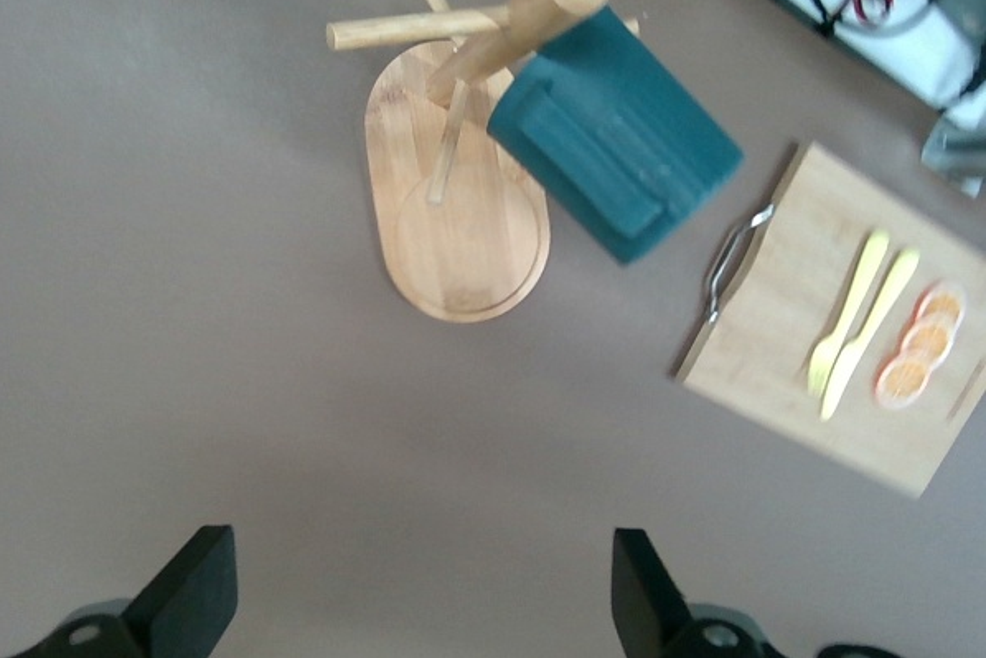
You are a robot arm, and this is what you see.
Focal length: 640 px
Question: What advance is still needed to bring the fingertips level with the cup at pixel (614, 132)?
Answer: 0.106 m

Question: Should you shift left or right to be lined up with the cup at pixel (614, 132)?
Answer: Right

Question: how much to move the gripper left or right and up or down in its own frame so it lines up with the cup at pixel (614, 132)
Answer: Right by 0.071 m, up by 0.131 m

